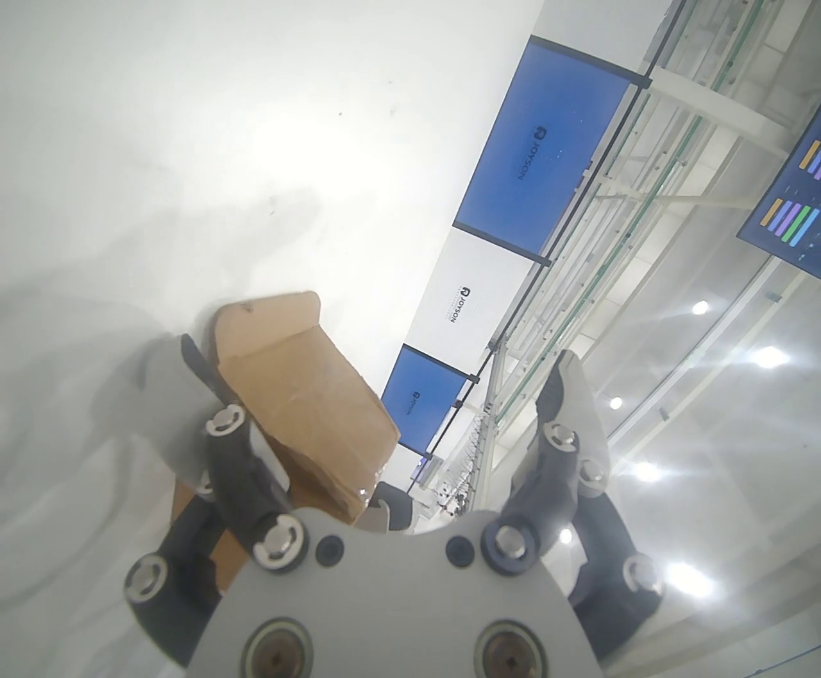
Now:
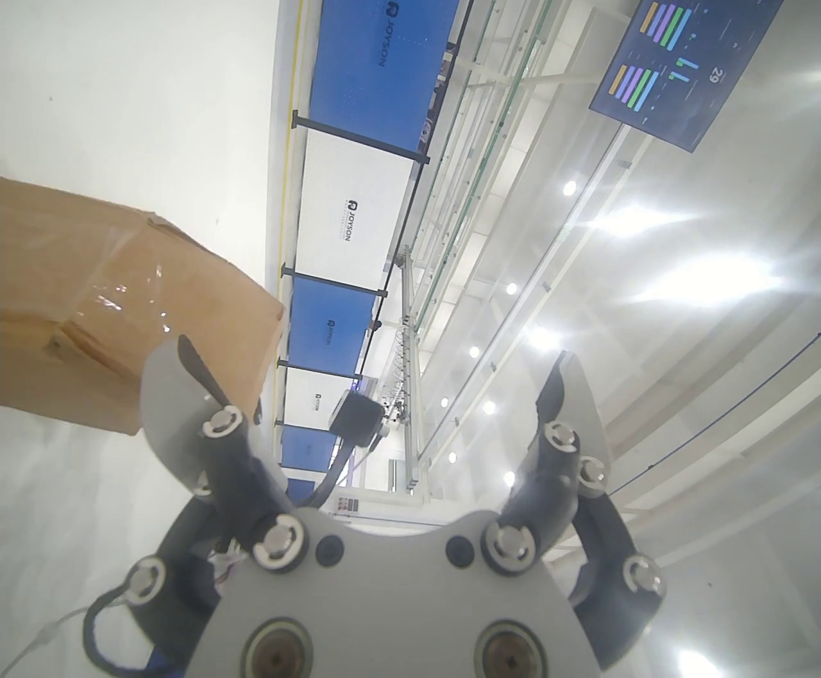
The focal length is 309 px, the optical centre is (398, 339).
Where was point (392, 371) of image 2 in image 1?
[460, 457]
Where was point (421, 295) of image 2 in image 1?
[510, 385]
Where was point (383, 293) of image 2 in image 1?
[475, 378]
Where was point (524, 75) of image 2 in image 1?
[659, 193]
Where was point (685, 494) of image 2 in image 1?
out of view
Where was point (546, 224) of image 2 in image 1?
[669, 342]
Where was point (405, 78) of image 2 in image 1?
[538, 189]
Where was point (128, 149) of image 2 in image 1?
[373, 288]
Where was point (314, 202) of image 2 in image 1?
[429, 282]
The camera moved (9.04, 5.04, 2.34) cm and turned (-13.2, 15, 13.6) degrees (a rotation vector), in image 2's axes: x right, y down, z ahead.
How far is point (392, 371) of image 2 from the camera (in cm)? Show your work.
Match in image 1: (460, 457)
Lens distortion: small
Without the rotation = (460, 457) rotated by (13.2, -15, -13.6) degrees = (393, 372)
Parallax in x = 393 - 392 = 1 px, too small to triangulate
Estimated depth ~ 651.4 cm
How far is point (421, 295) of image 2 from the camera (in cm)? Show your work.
Match in image 1: (510, 385)
Lens distortion: small
Without the rotation = (510, 385) rotated by (13.2, -15, -13.6) degrees = (424, 296)
Parallax in x = 424 - 421 = 3 px, too small to triangulate
Estimated depth ~ 609.5 cm
